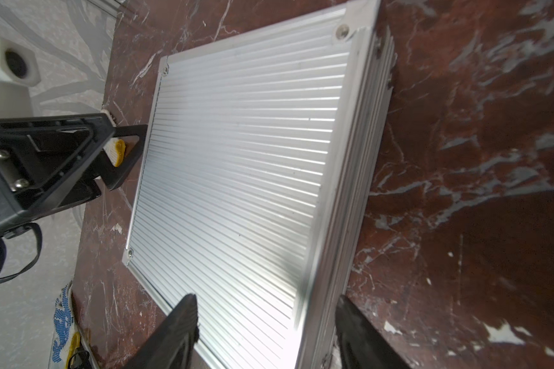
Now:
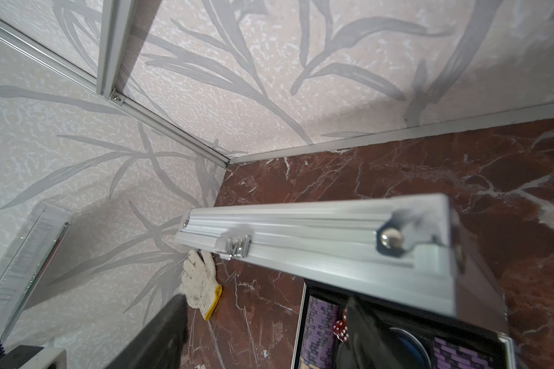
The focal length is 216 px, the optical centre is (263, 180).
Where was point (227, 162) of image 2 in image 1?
[118, 9]
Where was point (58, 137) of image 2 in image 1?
out of view
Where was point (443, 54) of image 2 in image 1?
out of view
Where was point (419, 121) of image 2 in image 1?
out of view
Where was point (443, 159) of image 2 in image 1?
out of view
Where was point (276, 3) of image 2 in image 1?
out of view
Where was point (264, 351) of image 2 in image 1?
hidden
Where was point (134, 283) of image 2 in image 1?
hidden
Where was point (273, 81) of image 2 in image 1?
out of view
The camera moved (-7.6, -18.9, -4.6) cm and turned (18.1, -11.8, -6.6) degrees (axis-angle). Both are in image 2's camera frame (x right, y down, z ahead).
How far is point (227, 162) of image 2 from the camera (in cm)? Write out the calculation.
Same point in image 1: (118, 9)
Lens distortion: small, but non-square pixels can throw off triangulation
Depth by eye ≈ 79.7 cm
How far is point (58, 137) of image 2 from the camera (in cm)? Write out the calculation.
Same point in image 1: out of view, so can't triangulate
Depth by eye ≈ 53.7 cm
